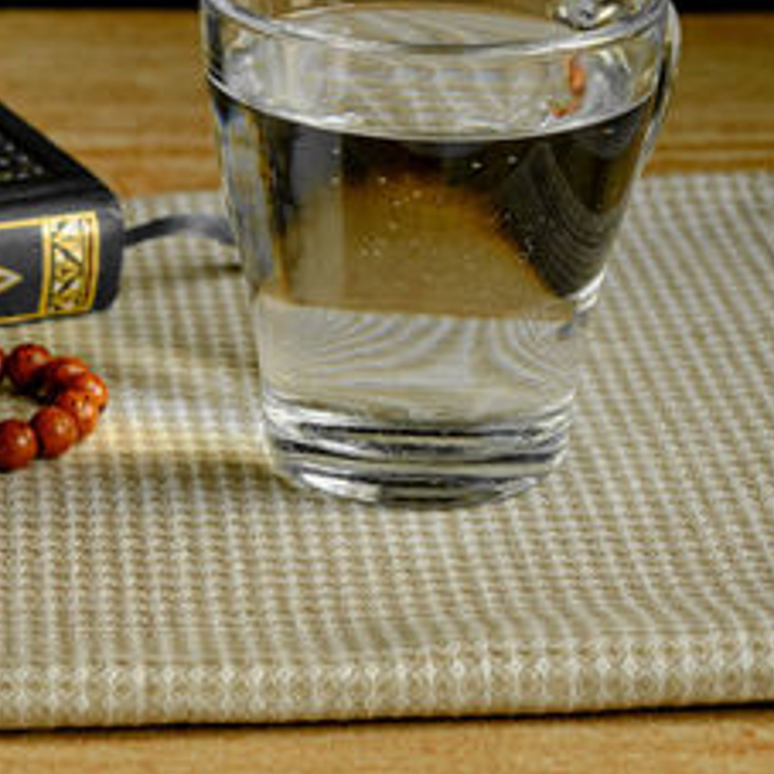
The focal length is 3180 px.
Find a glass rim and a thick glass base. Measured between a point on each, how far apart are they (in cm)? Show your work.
Glass rim: pixel (438, 49), depth ≈ 50.8 cm
Thick glass base: pixel (414, 455), depth ≈ 55.4 cm
Offset across the image ≈ 6.7 cm
Depth offset = 55.4 - 50.8 = 4.6 cm
Total distance = √(offset across the image² + depth offset²) = √(6.7² + 4.6²) = 8.1 cm
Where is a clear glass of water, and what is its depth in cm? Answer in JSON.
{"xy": [427, 185], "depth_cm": 52.6}
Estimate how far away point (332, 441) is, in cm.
55.8
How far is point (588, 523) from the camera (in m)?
0.55
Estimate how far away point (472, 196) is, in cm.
52.8
